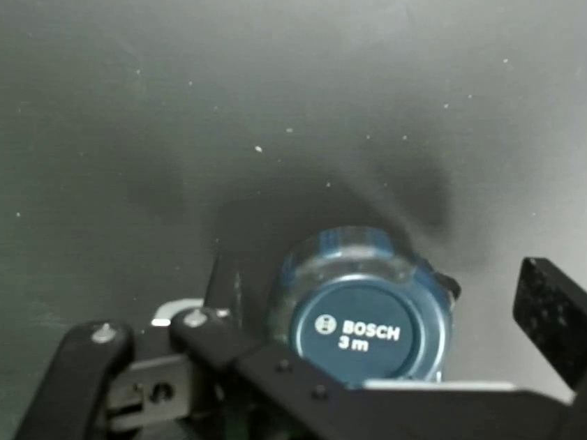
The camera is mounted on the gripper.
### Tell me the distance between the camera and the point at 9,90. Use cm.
18.6 centimetres

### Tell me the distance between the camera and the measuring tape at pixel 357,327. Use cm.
16.1 centimetres

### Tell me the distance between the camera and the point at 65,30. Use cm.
18.1 centimetres

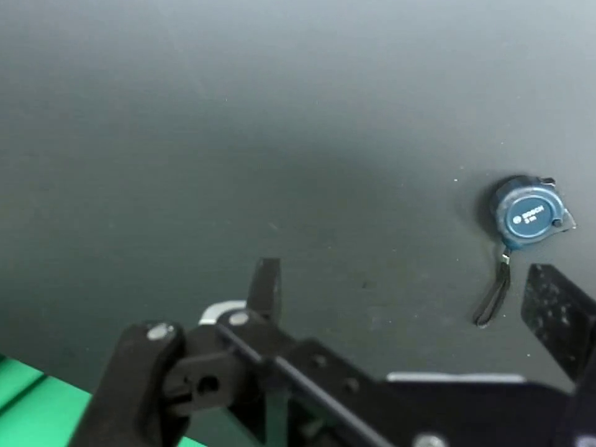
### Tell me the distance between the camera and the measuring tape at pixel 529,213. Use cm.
39.7 centimetres

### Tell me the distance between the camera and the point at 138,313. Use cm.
58.4 centimetres

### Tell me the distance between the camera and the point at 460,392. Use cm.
9.1 centimetres

